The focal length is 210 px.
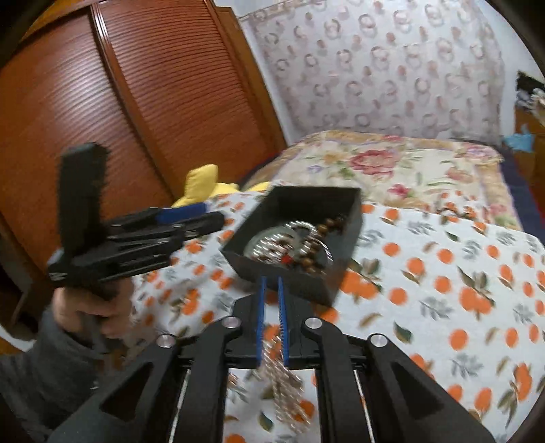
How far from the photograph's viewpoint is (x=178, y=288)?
0.295 metres

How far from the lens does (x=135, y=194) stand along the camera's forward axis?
2.444 ft

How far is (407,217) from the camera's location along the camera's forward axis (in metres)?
0.239

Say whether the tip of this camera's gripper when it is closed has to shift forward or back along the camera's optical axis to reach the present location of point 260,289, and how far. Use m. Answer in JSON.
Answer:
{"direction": "back", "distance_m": 0.022}

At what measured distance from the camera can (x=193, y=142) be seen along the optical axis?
2.905 feet

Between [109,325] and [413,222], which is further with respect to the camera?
[413,222]

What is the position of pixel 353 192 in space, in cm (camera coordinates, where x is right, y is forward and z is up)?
(9.7, 23.2, 4.4)

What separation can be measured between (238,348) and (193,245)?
0.327m

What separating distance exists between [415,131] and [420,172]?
112.4cm

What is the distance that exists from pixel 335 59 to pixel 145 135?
67.21 inches

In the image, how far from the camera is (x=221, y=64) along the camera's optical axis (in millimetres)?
889

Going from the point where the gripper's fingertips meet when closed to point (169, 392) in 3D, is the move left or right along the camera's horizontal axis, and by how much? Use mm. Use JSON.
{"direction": "left", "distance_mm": 35}

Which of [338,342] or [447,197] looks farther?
[447,197]

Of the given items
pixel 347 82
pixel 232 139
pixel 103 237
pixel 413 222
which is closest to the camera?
pixel 103 237

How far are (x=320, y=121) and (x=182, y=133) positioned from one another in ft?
5.156

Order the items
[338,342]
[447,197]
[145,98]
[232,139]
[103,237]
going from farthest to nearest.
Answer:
[232,139] > [145,98] > [447,197] > [103,237] > [338,342]

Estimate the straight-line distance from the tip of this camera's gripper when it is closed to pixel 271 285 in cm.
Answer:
10.2

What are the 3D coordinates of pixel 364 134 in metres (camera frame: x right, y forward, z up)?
(0.605, 1.158, 0.617)

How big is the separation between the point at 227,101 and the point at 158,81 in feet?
1.370

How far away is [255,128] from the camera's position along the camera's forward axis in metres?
1.183

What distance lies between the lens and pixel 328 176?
93.5 centimetres

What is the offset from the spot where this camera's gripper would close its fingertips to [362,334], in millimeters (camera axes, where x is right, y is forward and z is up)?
(83, 33, -59)

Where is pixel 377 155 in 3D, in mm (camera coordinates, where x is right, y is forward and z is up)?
(556, 953, 393)

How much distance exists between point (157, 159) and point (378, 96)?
179.5 centimetres

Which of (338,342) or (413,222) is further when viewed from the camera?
(413,222)

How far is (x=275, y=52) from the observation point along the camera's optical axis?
1.554 metres

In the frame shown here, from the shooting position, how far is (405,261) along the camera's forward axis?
0.646 feet
